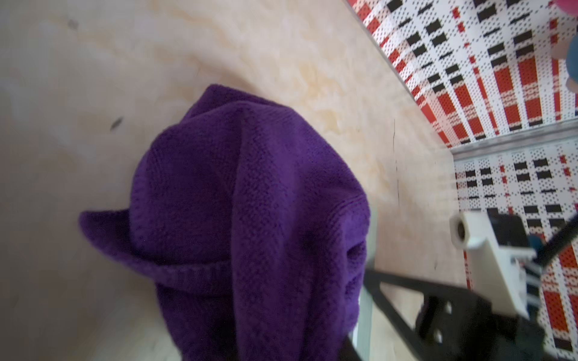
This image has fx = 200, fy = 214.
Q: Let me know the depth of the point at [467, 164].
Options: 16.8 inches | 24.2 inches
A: 24.2 inches
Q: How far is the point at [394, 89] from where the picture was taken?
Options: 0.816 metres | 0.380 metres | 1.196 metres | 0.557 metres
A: 0.380 metres
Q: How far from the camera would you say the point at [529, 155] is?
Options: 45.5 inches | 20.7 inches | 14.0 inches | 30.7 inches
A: 20.7 inches
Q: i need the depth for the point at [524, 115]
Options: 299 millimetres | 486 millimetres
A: 486 millimetres
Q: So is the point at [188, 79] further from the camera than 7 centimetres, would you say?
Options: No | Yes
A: Yes
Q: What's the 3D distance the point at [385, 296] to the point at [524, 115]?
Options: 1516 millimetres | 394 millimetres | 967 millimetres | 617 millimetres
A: 617 millimetres
